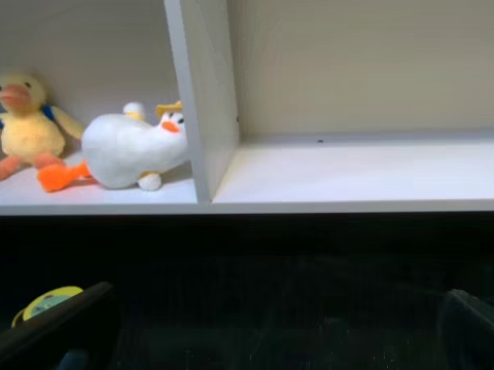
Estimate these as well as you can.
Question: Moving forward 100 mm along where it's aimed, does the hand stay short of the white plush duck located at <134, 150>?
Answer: yes

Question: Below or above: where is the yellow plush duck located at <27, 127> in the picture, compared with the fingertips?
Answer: In the picture, the yellow plush duck located at <27, 127> is above the fingertips.

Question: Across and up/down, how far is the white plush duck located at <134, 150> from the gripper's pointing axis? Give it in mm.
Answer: The alignment correction needed for the white plush duck located at <134, 150> in the gripper's own frame is 143 mm to the left and 46 mm down.

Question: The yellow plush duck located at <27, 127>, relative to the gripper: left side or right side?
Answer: Looks like left.

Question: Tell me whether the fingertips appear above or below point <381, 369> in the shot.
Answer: In the shot, the fingertips are above point <381, 369>.

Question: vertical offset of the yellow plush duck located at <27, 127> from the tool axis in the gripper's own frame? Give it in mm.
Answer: For the arm to point straight at the yellow plush duck located at <27, 127>, its up/down shift in the end effector's frame is 52 mm down.

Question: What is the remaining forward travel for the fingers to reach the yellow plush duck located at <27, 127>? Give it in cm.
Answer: Roughly 30.6 cm.

